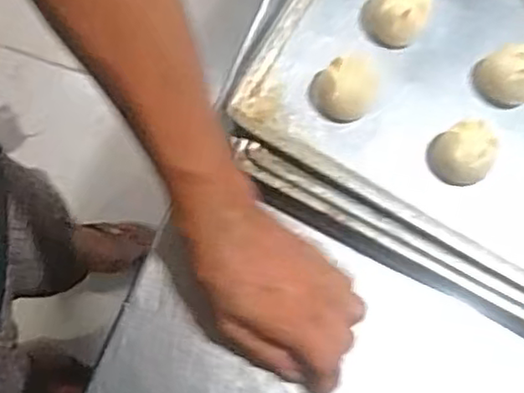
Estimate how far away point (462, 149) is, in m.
0.420
